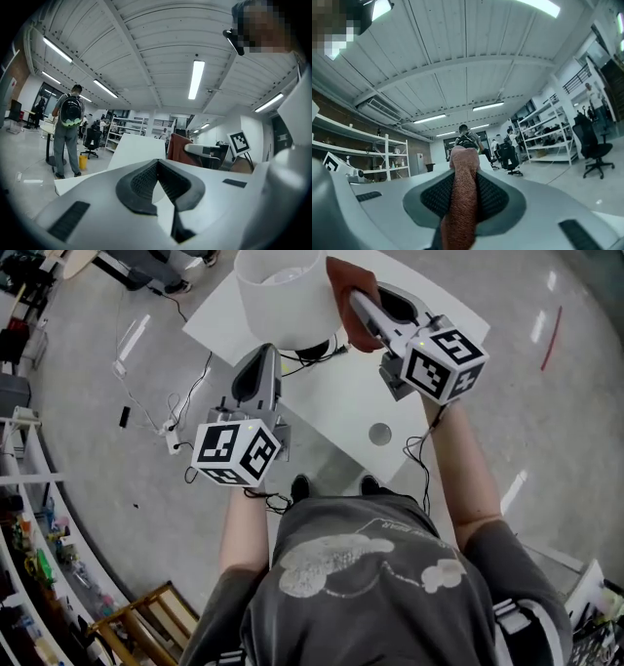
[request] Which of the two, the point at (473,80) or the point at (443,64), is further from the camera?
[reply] point at (473,80)
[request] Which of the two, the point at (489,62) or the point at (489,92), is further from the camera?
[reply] point at (489,92)
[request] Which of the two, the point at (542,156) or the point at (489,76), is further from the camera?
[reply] point at (542,156)
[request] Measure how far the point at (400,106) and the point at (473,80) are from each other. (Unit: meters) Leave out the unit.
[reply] 2.44
